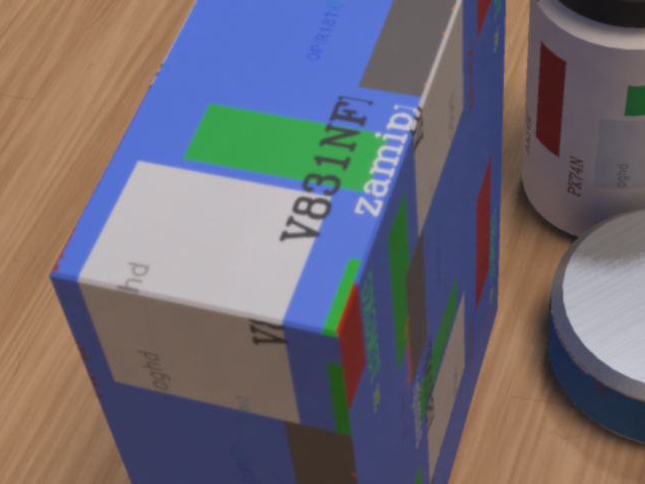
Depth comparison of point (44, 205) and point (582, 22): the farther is point (44, 205).
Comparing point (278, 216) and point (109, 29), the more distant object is point (109, 29).
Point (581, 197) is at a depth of 0.512 metres.
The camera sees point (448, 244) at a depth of 0.382 metres.
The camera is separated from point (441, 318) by 0.395 metres.
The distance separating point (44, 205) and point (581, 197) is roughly 0.219 metres.
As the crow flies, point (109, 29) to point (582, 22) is 0.259 metres.
